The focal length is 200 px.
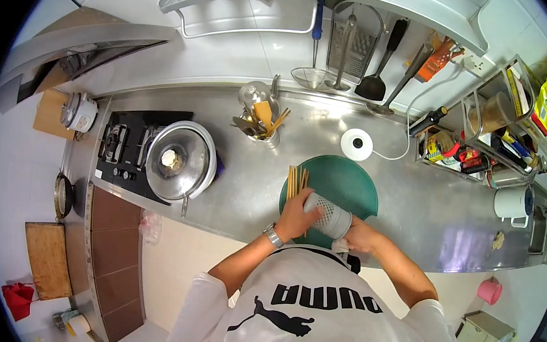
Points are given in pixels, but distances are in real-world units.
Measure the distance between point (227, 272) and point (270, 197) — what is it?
37.1cm

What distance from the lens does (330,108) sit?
3.218ft

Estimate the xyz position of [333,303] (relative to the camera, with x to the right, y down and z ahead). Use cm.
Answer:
(9.1, 20.6, 25.5)

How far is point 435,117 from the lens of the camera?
1.605 ft

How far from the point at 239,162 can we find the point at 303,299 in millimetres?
586

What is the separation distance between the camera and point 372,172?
687 millimetres

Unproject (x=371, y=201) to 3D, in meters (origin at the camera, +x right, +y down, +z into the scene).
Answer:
(0.348, 0.106, 0.648)

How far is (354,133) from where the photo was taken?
0.687 m

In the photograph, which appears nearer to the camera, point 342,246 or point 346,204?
point 342,246

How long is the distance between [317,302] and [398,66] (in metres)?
0.630

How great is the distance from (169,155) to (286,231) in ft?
1.409

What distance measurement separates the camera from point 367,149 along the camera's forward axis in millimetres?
682

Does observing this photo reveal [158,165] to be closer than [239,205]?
Yes

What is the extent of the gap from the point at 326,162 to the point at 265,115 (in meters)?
0.268

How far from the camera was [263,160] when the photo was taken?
2.534ft

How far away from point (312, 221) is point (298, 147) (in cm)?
80.3

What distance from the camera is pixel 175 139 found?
62.6cm

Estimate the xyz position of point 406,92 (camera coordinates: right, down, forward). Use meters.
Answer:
(0.461, -0.288, 0.559)

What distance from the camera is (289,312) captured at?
0.761 feet

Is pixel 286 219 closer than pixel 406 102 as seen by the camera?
Yes

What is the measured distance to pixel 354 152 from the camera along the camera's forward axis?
0.685 meters
